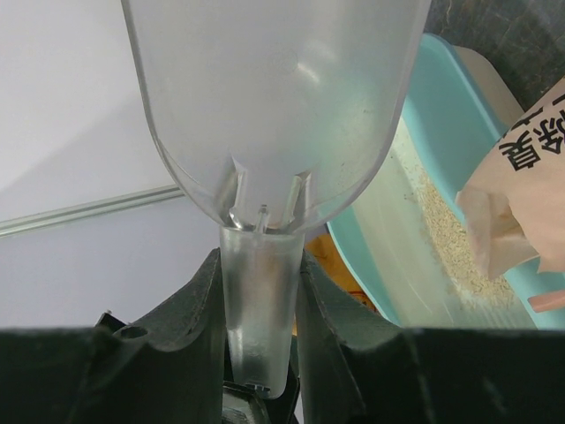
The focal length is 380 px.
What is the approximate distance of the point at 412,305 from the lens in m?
0.652

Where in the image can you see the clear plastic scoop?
[274,106]

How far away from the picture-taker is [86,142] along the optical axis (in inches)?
29.25

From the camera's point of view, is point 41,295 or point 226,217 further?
point 41,295

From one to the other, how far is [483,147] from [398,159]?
0.292 metres

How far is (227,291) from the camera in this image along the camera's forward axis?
0.384ft

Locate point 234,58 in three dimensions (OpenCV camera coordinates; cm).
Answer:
(-1.0, -3.2, 7.9)

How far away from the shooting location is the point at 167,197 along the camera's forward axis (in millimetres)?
1015

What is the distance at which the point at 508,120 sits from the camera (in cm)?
40.1

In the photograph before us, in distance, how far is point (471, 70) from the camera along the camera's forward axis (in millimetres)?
424

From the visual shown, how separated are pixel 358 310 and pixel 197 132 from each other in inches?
2.18

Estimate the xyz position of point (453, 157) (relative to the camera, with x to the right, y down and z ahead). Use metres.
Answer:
(0.172, -0.055, 0.390)

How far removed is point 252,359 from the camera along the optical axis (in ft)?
0.431

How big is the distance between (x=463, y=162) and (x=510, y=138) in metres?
0.119

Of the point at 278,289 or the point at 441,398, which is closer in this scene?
the point at 441,398

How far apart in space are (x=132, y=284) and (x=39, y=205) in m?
0.290

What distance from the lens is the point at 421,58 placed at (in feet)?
1.413
